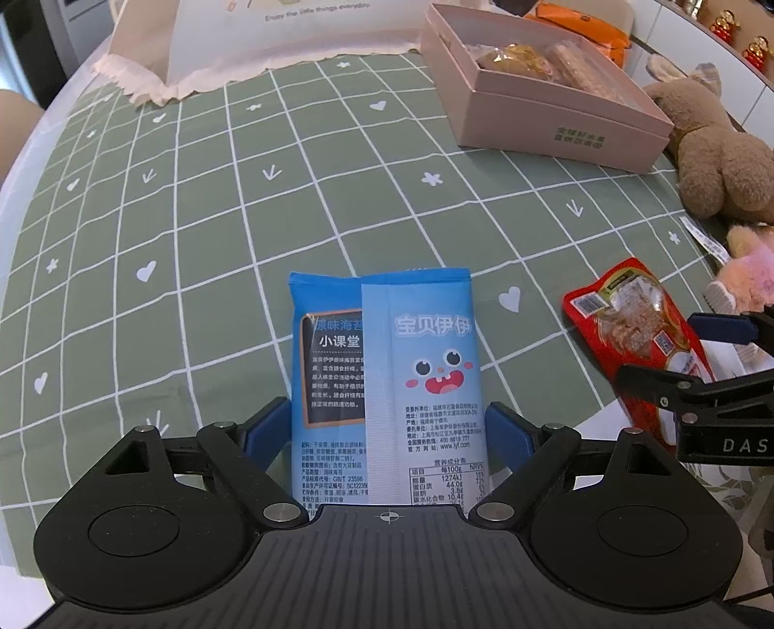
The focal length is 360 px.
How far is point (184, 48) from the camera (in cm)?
25.8
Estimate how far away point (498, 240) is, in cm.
20.7
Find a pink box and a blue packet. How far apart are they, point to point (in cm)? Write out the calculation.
Pink box: at (493, 110), depth ≈ 21.3 cm
Blue packet: at (385, 350), depth ≈ 14.7 cm
Offset in the image plane ≈ 17.4 cm
Depth offset = 21.3 - 14.7 = 6.6 cm
Straight-line distance = sqrt(offset in the image plane^2 + depth offset^2) = sqrt(17.4^2 + 6.6^2) = 18.6 cm
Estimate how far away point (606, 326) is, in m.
0.17
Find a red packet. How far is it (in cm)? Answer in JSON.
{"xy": [624, 315], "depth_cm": 17.2}
